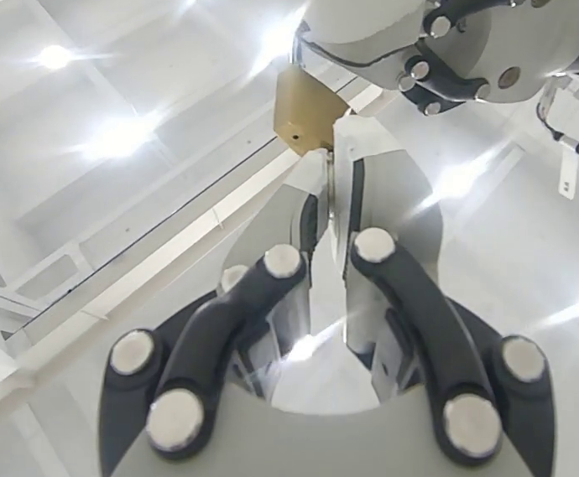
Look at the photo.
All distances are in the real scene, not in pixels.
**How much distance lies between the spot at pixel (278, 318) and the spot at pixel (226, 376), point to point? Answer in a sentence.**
In the real scene, the spot at pixel (278, 318) and the spot at pixel (226, 376) are separated by 1.7 cm, point to point.

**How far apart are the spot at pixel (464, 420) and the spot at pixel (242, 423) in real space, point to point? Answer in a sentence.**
The vector from the spot at pixel (464, 420) to the spot at pixel (242, 423) has a length of 3.3 cm.

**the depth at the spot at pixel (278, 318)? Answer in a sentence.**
From the look of it, the spot at pixel (278, 318) is 9.0 cm from the camera.

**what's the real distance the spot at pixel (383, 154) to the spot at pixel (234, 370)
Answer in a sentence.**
The actual distance between the spot at pixel (383, 154) and the spot at pixel (234, 370) is close to 6.1 cm.

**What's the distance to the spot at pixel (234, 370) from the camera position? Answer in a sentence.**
In camera coordinates, the spot at pixel (234, 370) has a depth of 8.4 cm.

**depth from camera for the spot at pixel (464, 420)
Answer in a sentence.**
In this image, the depth of the spot at pixel (464, 420) is roughly 6.3 cm.

